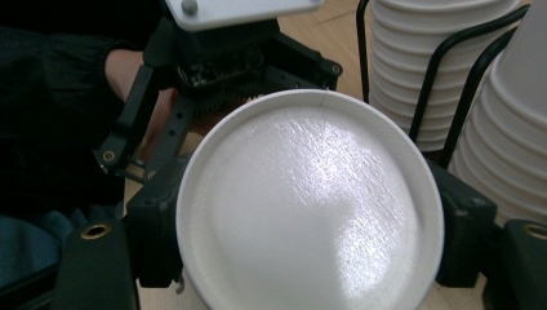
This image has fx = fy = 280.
**Question:** Which would the camera see as farther away: the spot at (172, 230) or the spot at (394, 72)?
**Answer:** the spot at (394, 72)

**Question:** Find the distance between the spot at (160, 97) and the camera.
**Answer:** 171 mm

**Question:** Compare the depth of the spot at (253, 177) and the spot at (63, 181); which is closer to the camera?
**Answer:** the spot at (253, 177)

**Question:** depth from camera for the spot at (533, 203)
**Answer:** 143 mm

